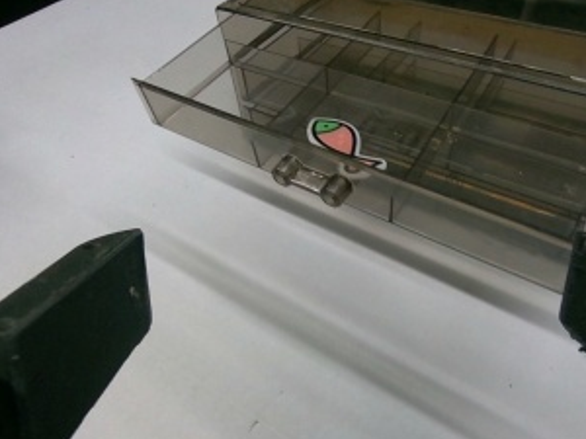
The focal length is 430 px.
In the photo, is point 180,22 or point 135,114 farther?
point 180,22

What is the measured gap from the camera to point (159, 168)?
0.321 meters

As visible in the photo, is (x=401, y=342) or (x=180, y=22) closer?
(x=401, y=342)

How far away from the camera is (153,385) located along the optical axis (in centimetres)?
21.7

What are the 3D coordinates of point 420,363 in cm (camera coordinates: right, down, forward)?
(6.4, 7.2, 20.8)

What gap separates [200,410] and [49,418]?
15.7cm

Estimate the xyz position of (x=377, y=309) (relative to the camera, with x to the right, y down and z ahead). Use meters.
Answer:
(0.047, 0.049, 0.230)

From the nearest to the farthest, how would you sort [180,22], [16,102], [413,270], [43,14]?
[413,270]
[16,102]
[180,22]
[43,14]

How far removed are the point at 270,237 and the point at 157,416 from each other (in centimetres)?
11.6

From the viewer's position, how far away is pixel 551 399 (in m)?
0.190

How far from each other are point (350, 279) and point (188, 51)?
0.157 meters

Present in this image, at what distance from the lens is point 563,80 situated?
170 mm

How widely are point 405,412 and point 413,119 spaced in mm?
144

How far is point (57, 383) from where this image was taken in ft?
0.211

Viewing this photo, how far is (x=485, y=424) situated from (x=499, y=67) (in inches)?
6.35

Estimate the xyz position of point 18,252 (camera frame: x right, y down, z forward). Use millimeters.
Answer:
(-177, 21, 284)

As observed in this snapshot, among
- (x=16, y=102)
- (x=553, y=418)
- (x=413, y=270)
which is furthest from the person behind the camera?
(x=16, y=102)

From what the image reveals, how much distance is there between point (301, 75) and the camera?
238 millimetres

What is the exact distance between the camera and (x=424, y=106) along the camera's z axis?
207 millimetres

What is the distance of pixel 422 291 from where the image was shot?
0.763 feet

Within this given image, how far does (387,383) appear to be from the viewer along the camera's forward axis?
0.204 meters

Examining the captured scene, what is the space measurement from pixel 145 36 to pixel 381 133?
348mm
